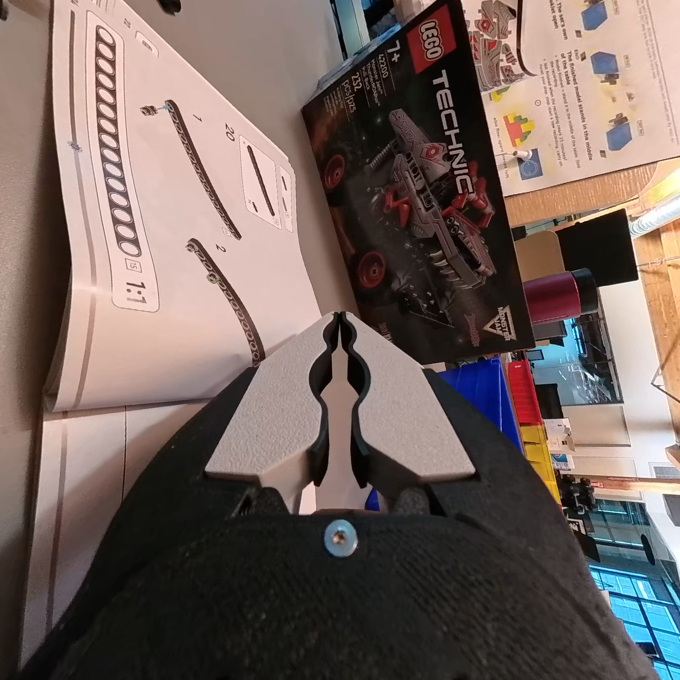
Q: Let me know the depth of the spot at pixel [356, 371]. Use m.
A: 0.104
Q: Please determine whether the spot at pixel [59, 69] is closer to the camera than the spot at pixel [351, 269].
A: yes
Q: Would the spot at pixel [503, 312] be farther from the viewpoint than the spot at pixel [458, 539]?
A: yes
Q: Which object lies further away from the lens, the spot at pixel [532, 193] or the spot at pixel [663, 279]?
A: spot at pixel [663, 279]
